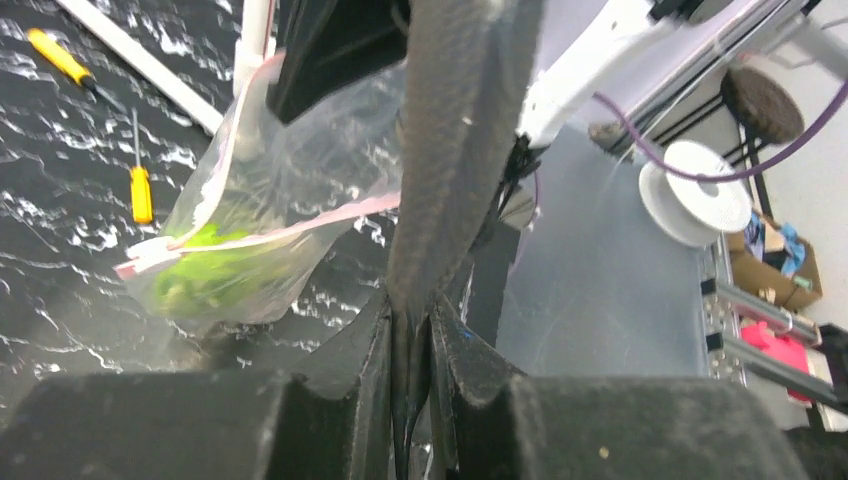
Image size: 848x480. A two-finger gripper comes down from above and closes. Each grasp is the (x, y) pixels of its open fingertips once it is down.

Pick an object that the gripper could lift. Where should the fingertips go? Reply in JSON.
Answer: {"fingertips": [[123, 196], [161, 195]]}

